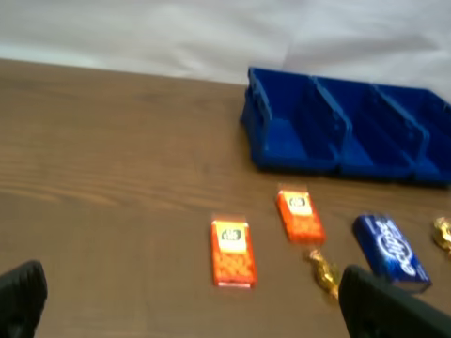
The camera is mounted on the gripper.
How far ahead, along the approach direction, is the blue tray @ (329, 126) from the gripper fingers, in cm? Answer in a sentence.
Along where the gripper points, the separation between its tips and the blue tray @ (329, 126) is 31.5 centimetres.
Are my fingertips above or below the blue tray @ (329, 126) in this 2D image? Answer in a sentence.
The fingertips appear below the blue tray @ (329, 126) in the 2D image.
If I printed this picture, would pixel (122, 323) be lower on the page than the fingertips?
Yep.
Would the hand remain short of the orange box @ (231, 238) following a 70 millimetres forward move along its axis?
yep
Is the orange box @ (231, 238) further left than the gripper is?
nope
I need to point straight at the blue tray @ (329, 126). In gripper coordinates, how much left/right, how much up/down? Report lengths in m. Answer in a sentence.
In the gripper frame, pointing the fingers straight at the blue tray @ (329, 126) calls for a shift of 0.164 metres right and 0.050 metres down.
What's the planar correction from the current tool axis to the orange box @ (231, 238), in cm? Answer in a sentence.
The sideways and vertical offset from the gripper's axis to the orange box @ (231, 238) is 3.3 centimetres right and 11.6 centimetres down.
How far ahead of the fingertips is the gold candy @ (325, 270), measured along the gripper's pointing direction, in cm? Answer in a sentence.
Projected onto the approach axis, the distance from the fingertips to the gold candy @ (325, 270) comes to 14.9 centimetres.
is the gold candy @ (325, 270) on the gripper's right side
yep
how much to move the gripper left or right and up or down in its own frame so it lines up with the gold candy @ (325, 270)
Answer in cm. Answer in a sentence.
To line the gripper up with the gold candy @ (325, 270) in its own frame, it should move 12.1 centimetres right and 13.7 centimetres down.
